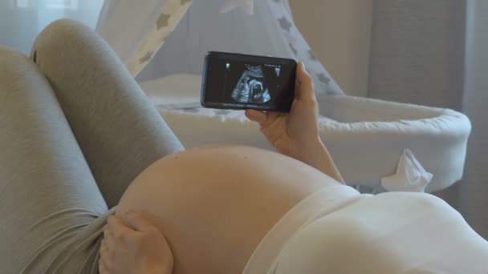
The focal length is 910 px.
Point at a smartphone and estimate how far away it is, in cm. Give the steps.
Pixel: (247, 82)
Endpoints: (202, 79), (294, 85)
Apparent size = sqrt((294 - 202)**2 + (85 - 79)**2) = 92 px
Physical size ~ 14.3 cm
Depth = focal length * physical size / apparent size = 910 * 14.3 / 92 = 141.4 cm
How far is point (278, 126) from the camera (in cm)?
154.7
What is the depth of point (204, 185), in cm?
124.3
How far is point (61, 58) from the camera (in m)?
1.544
